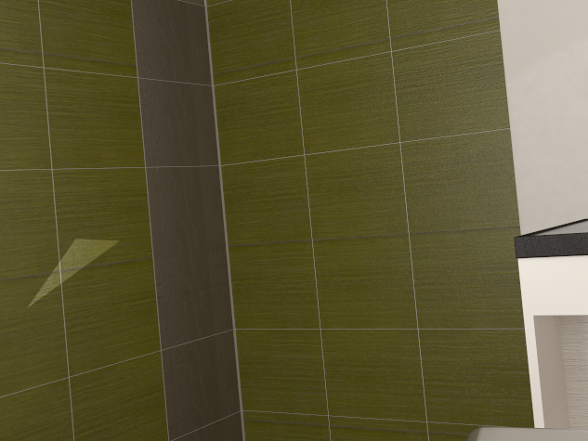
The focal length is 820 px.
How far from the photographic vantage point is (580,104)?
10.5ft

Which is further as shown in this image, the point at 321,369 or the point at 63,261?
the point at 321,369

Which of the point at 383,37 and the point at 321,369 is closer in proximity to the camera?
the point at 383,37

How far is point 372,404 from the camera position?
12.6 ft

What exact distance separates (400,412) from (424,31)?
1.72 meters

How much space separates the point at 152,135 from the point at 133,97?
198 mm

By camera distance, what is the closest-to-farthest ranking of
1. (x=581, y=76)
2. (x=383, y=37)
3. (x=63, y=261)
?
(x=581, y=76), (x=63, y=261), (x=383, y=37)

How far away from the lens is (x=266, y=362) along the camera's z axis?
13.7ft

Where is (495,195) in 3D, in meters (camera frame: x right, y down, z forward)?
(0.85, -0.10, 3.43)

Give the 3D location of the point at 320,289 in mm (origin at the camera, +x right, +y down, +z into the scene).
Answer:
(130, 328, 3968)

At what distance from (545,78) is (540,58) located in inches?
3.5

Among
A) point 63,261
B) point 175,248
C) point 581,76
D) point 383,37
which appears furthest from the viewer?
point 175,248

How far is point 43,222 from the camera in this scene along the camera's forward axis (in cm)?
336

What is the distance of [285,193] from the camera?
4049mm

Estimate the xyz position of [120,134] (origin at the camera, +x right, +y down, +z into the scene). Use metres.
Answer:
(-0.77, -0.39, 3.72)

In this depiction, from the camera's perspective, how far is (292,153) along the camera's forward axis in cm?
401

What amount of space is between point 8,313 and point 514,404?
2052 mm

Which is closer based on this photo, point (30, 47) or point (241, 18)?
point (30, 47)

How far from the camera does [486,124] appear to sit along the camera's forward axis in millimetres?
3434

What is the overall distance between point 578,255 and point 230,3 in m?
2.72

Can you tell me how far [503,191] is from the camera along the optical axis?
11.2 feet

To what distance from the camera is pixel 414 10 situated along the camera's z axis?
3583 millimetres

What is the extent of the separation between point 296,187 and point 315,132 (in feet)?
0.94
